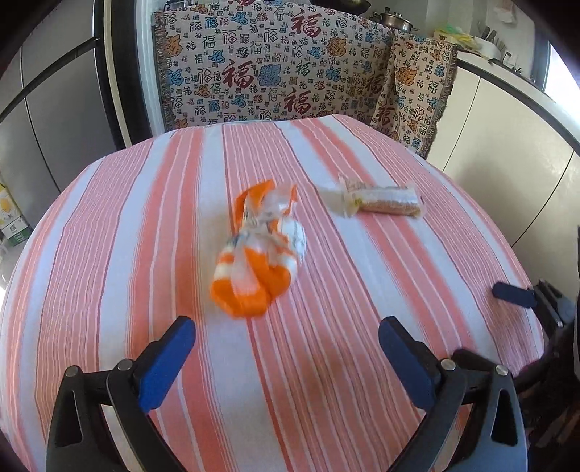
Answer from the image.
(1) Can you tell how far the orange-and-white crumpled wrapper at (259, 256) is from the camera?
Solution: It's roughly 0.116 m from the lens.
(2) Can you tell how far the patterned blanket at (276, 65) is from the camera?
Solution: It's roughly 0.618 m from the lens.
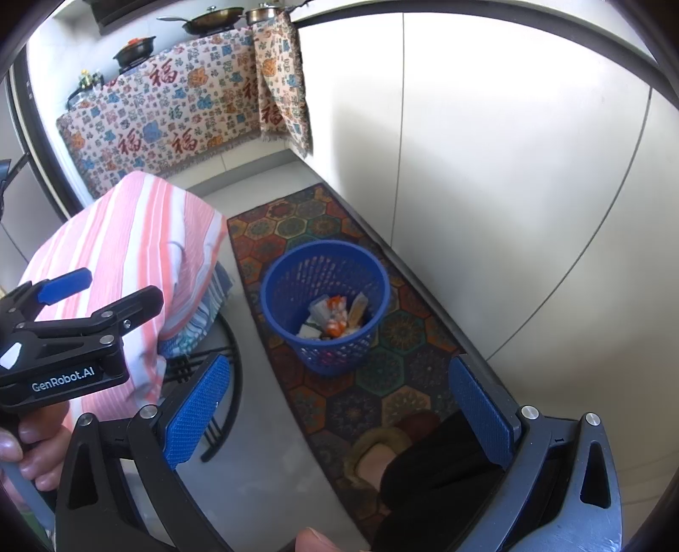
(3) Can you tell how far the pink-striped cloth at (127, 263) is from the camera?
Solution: It's roughly 0.281 m from the lens.
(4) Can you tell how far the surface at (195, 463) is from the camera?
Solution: It's roughly 0.495 m from the lens.
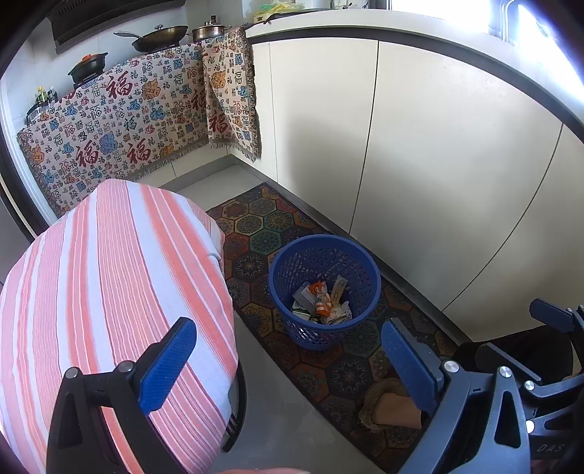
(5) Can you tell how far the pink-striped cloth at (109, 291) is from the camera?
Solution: It's roughly 0.222 m from the lens.
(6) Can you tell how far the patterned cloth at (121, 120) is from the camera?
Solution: It's roughly 0.648 m from the lens.
